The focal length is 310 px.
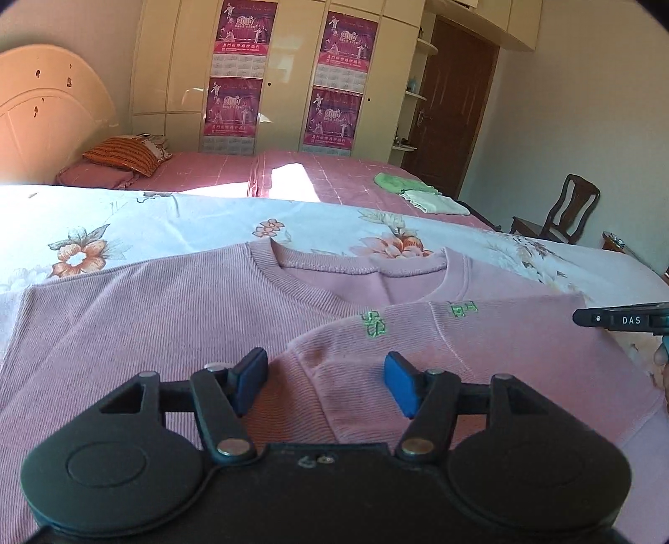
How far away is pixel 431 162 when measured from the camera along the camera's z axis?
9.784ft

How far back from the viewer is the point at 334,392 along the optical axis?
14.5 cm

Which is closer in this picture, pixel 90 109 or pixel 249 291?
pixel 249 291

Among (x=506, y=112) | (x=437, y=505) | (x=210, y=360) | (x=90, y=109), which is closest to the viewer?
(x=437, y=505)

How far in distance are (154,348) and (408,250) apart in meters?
0.242

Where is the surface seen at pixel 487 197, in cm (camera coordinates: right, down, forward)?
(172.9, -94.9, 297.8)

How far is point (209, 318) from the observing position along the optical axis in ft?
0.568

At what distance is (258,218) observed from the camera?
29.2 centimetres

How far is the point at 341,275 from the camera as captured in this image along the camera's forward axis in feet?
0.782

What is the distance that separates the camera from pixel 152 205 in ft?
0.905

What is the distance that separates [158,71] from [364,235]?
2299 millimetres

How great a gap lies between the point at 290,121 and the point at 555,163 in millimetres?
2279

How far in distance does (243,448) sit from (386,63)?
2602 millimetres

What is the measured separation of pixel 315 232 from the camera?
0.291 metres

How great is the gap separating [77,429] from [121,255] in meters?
0.196

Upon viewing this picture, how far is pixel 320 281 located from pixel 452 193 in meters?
3.521

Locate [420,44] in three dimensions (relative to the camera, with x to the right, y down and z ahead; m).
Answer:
(0.767, -1.993, 1.939)

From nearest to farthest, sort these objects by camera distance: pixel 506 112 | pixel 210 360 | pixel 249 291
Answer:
1. pixel 210 360
2. pixel 249 291
3. pixel 506 112

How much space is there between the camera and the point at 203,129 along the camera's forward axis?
1.957 metres

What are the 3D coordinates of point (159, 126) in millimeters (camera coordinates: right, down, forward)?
(-1239, -1162, 1835)

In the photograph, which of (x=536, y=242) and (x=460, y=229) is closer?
(x=460, y=229)

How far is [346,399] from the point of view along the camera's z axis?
14.3 centimetres
